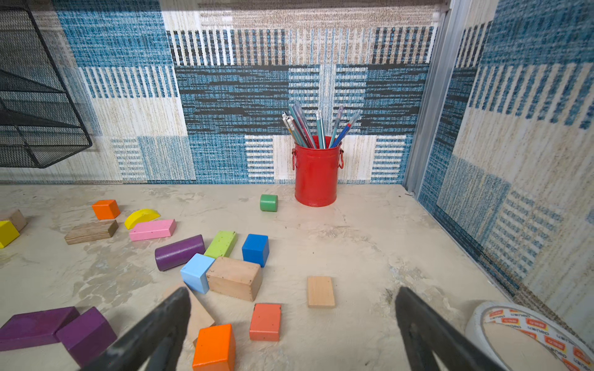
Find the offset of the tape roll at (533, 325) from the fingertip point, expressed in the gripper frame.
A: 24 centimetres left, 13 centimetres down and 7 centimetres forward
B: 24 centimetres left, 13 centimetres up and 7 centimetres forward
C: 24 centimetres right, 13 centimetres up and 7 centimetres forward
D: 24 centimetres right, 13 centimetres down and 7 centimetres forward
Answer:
D
